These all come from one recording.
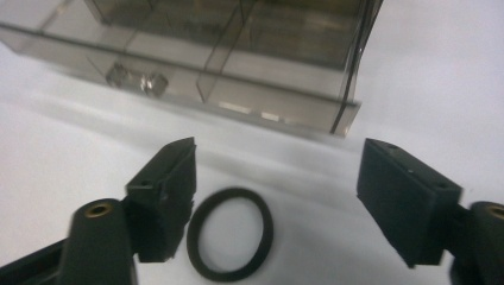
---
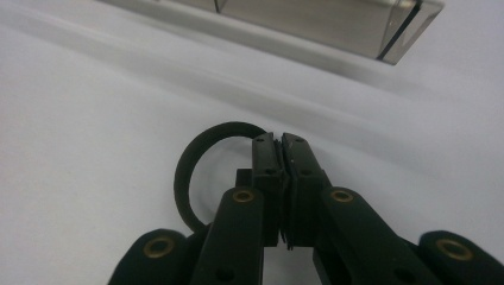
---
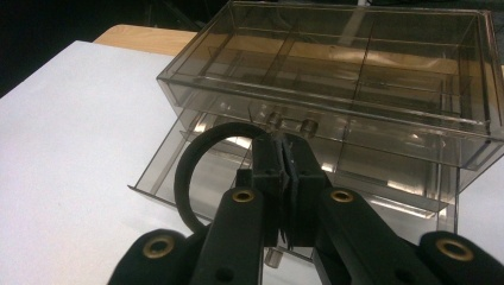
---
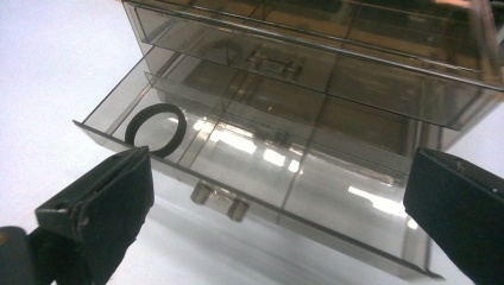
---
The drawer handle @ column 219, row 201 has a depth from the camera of 15.5 cm.
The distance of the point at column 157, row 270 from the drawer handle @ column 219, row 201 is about 7.1 cm.
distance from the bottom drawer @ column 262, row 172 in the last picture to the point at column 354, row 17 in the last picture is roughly 16.6 cm
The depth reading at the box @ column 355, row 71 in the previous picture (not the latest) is 26.2 cm.
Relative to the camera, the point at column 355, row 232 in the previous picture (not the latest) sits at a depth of 5.8 cm.
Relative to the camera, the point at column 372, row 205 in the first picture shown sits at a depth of 9.0 cm.
